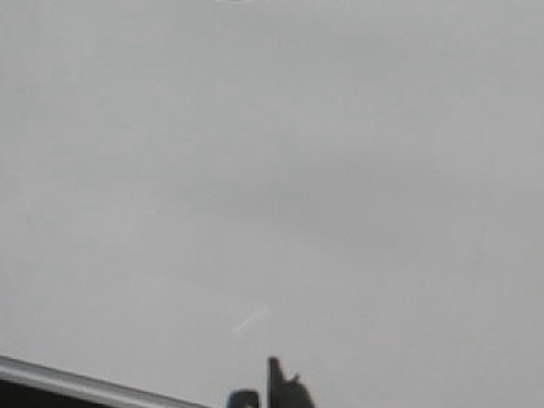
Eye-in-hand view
Estimate the camera's range to the spot at 222,308. In inches, please.
18.4 inches

Not the pixel distance, the real one: how far is the spot at 135,336 from the spot at 419,25 (inches)?
10.4 inches

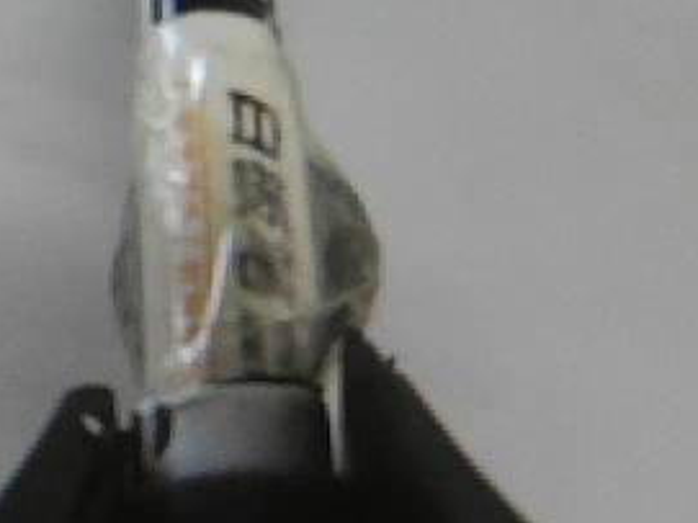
Estimate the camera's range to the spot at 585,343. In inches, please.
8.4 inches

Not the pixel distance, the real one: how far is the spot at 83,150 from the spot at 312,39 (inches)?
1.6 inches

